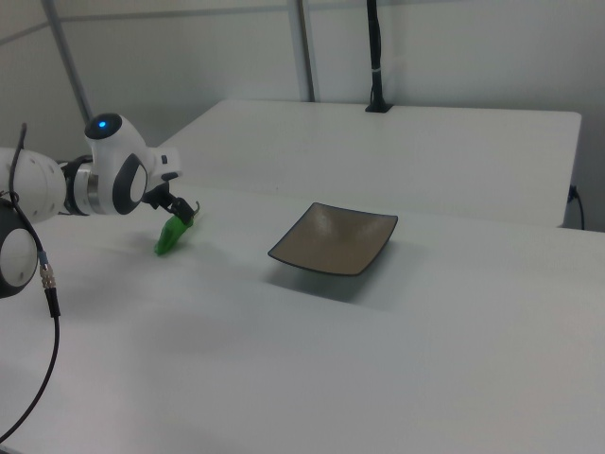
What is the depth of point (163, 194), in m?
1.21
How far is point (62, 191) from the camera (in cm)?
83.3
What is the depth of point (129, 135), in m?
1.05
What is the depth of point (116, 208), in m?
1.03
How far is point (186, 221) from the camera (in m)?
1.31
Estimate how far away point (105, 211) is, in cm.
104.1
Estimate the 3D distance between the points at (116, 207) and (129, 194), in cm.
3.3
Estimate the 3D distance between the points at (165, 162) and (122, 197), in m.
0.16
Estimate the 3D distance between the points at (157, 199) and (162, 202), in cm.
4.3
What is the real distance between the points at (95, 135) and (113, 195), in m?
0.11
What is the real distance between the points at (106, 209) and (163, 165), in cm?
16.5
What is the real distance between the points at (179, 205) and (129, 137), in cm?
22.0
